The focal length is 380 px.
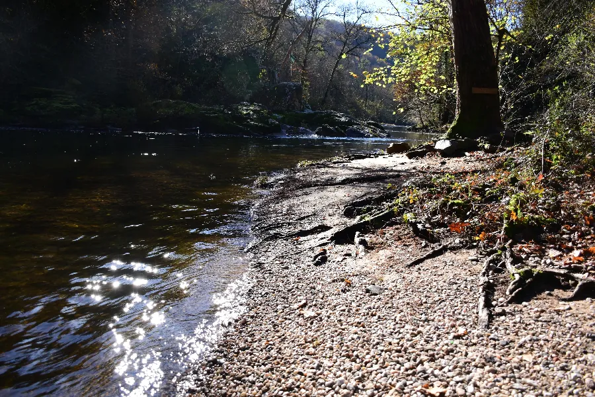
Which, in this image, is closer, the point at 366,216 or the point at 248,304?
the point at 248,304

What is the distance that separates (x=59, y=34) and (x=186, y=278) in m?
34.3

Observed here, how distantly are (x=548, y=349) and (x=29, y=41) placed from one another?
1452 inches

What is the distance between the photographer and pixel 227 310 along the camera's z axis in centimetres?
421

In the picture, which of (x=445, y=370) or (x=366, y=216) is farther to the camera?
(x=366, y=216)

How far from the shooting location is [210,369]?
327 centimetres

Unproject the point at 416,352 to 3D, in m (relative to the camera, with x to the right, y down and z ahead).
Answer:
(0.88, 1.14, 2.82)

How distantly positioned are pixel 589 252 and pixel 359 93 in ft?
256

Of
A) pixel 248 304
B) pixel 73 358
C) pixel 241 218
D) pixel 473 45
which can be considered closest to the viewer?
pixel 73 358

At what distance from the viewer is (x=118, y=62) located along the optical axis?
3312 cm

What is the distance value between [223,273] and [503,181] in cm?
422

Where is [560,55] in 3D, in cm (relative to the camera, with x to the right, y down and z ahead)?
(610, -331, 884)

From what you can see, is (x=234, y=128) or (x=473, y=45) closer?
(x=473, y=45)

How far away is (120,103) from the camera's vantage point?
1235 inches

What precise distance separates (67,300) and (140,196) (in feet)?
17.4

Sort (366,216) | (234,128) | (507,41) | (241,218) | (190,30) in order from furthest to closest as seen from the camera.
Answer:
(190,30)
(234,128)
(507,41)
(241,218)
(366,216)

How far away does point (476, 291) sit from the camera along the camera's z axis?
3475 mm

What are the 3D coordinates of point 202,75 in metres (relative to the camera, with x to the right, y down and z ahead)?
(-9.48, -12.25, 38.06)

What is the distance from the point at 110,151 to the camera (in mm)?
17375

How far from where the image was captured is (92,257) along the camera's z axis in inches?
220

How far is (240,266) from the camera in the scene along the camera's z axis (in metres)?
5.45

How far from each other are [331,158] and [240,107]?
72.2 feet

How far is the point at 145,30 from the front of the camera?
33938mm
